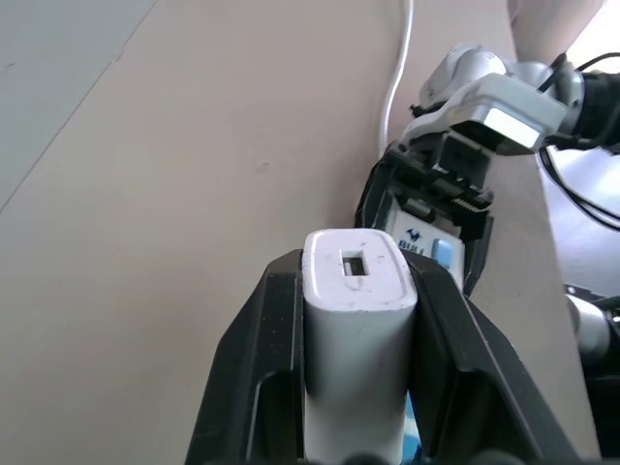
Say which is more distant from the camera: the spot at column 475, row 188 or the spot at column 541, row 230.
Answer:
the spot at column 541, row 230
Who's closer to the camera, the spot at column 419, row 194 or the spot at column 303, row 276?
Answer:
the spot at column 303, row 276
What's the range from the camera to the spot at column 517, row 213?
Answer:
31.6 centimeters
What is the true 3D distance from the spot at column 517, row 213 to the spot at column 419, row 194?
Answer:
11.6 centimeters
